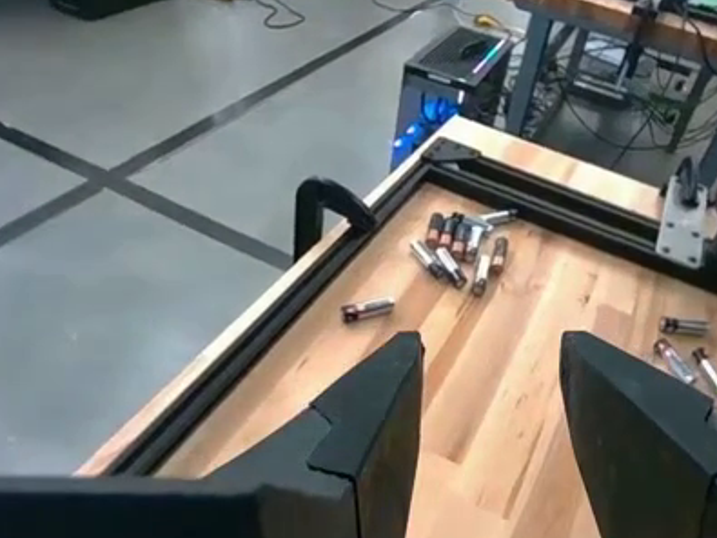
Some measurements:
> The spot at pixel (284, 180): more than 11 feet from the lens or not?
No
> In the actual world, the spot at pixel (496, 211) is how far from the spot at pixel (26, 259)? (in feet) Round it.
5 feet
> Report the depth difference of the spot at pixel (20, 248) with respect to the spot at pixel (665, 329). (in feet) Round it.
4 feet
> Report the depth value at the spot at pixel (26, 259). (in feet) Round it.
6 feet
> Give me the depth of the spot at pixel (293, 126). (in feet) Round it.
8 feet
